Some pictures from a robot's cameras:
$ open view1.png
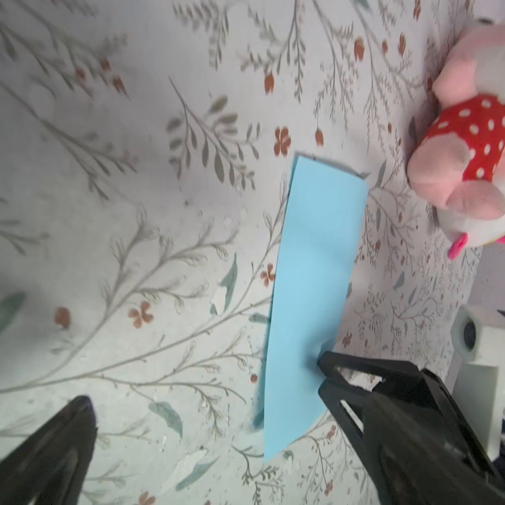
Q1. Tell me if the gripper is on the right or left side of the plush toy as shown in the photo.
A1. left

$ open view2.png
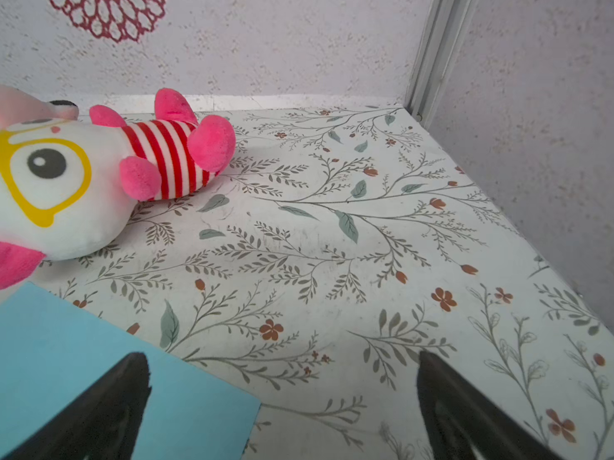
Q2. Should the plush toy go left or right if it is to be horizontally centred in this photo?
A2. right

